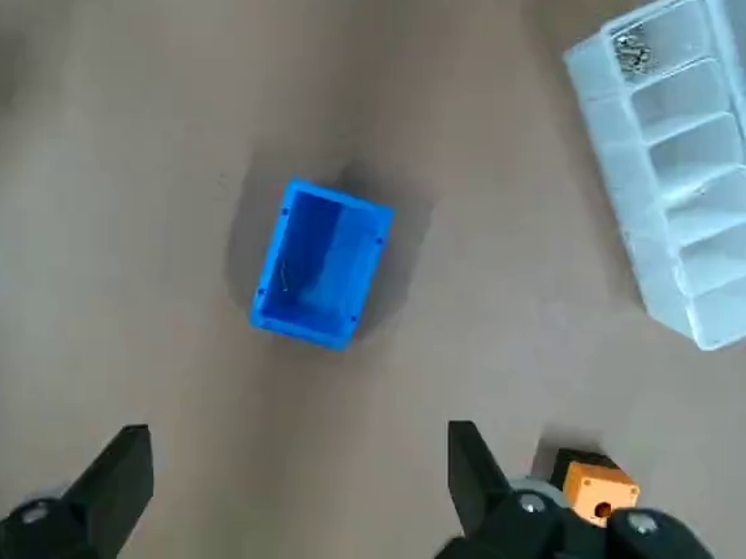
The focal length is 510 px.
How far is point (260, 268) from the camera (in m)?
0.607
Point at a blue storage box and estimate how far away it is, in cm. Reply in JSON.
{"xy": [332, 234], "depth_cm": 60.2}
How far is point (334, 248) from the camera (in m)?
0.605
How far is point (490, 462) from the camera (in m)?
0.114
